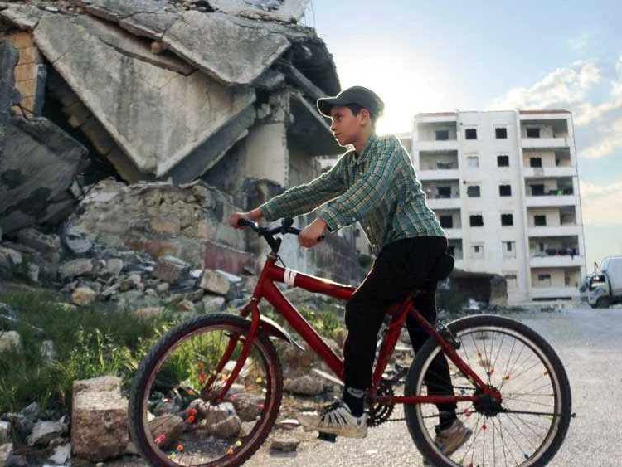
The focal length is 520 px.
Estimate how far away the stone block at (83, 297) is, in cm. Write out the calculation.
Edges: (70, 296), (97, 295)
True size ≈ 38.0 cm
Apparent size = √((97 − 70)² + (296 − 295)²) = 27 px
Depth = focal length × true size ÷ apparent size = 520 × 38.0 ÷ 27 = 731.9 cm
